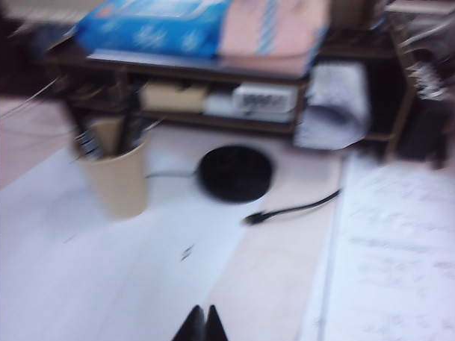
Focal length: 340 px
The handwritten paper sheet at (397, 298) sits 31.7 cm from the camera.
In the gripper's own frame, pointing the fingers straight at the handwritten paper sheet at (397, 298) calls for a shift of 15.3 cm to the right and 17.9 cm down.
